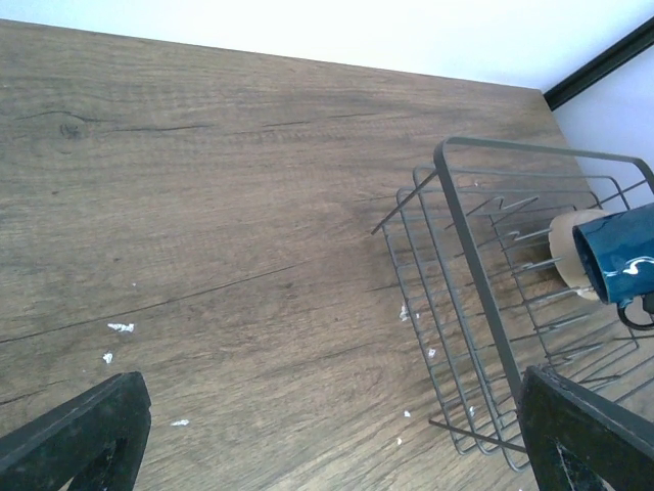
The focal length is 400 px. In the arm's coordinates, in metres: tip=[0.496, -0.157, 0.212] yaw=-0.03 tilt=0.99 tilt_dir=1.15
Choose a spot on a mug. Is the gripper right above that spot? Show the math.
Mug: at (614, 244)
Spot straight below the gripper: (178, 424)
Gap right in the picture ≈ 0.350 m
Gap up in the picture ≈ 0.155 m
Picture right, in the arm's axes = (cos(yaw), sin(yaw)) = (cos(-0.03), sin(-0.03)) = (1.000, -0.030)
Picture up, in the arm's axes = (-sin(yaw), cos(yaw)) = (0.030, 1.000)
Move = gap right × picture right + gap up × picture up = 0.350 × (1.000, -0.030) + 0.155 × (0.030, 1.000) = (0.355, 0.144) m
New position = tip + move = (0.496, -0.157) + (0.355, 0.144) = (0.851, -0.013) m
Length of the move = √(0.355² + 0.144²) = 0.383 m
Lined up (within 0.02 m)? 0.383 ≥ 0.02, so no
